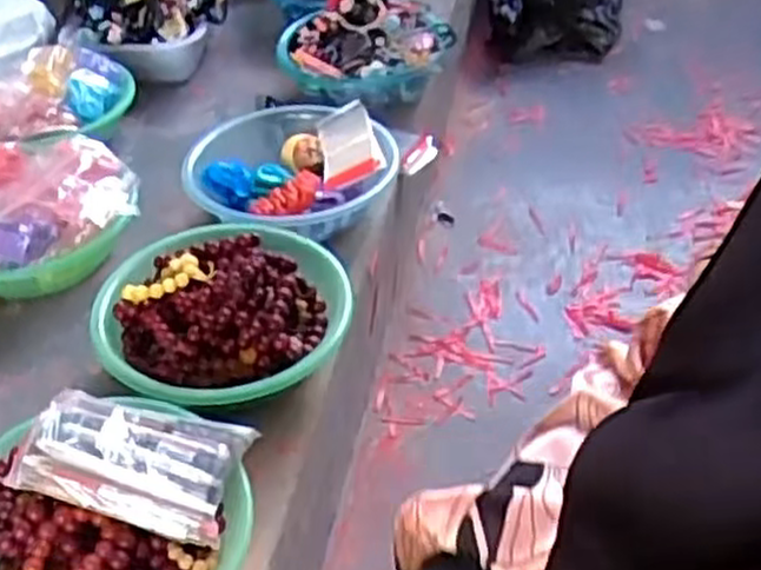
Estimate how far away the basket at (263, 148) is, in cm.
105.8
